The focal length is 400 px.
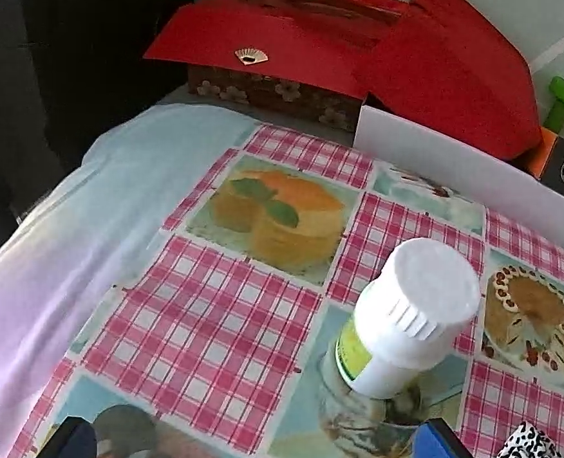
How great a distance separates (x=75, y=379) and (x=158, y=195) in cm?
17.2

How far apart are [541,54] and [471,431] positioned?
0.626 m

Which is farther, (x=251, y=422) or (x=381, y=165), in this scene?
(x=381, y=165)

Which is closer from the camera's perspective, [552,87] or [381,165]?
[381,165]

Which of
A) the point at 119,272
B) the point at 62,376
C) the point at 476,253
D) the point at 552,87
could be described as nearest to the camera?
the point at 62,376

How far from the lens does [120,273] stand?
269mm

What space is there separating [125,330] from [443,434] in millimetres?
207

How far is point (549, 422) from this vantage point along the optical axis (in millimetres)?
225

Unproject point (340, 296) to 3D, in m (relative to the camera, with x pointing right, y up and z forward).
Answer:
(0.042, -0.048, 0.282)

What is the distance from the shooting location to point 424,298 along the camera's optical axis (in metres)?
0.167

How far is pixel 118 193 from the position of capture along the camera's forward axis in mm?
327

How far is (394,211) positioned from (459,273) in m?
0.172

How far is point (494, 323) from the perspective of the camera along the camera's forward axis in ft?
0.920

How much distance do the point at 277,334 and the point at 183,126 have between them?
25.8 cm

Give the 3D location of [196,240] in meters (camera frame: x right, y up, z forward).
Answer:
(-0.065, -0.008, 0.297)

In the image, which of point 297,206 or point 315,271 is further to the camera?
point 297,206

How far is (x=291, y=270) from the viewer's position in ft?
0.955

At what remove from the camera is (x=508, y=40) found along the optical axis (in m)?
0.539

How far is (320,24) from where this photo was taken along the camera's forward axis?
1.607 feet

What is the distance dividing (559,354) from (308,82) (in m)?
0.386

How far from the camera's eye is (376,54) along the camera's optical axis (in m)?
0.396

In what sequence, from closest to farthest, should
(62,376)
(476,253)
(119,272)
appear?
(62,376) < (119,272) < (476,253)

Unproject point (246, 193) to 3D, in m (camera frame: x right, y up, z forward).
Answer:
(-0.030, 0.030, 0.339)
